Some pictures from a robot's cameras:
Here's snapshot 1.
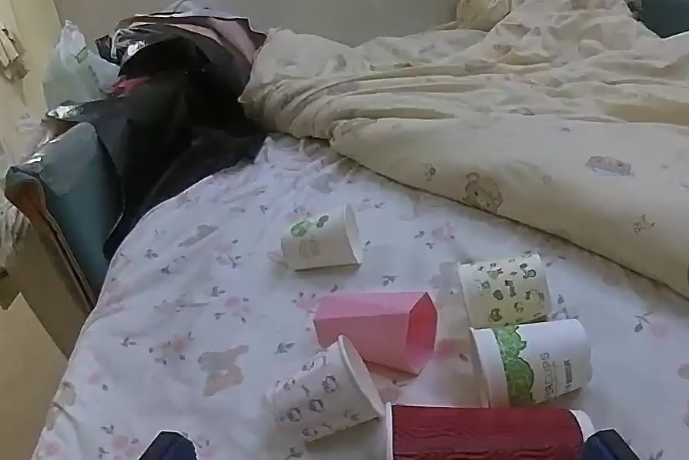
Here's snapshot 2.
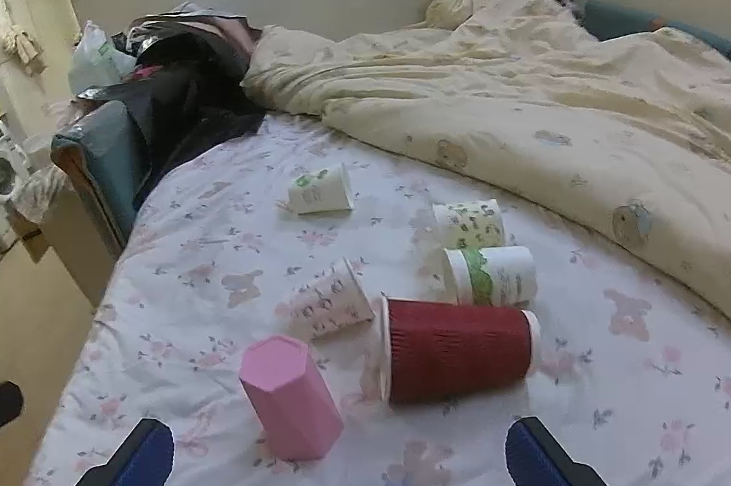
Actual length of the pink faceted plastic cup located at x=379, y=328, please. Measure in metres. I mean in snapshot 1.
About 0.105 m.
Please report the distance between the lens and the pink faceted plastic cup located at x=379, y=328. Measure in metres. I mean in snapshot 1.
About 0.384 m.
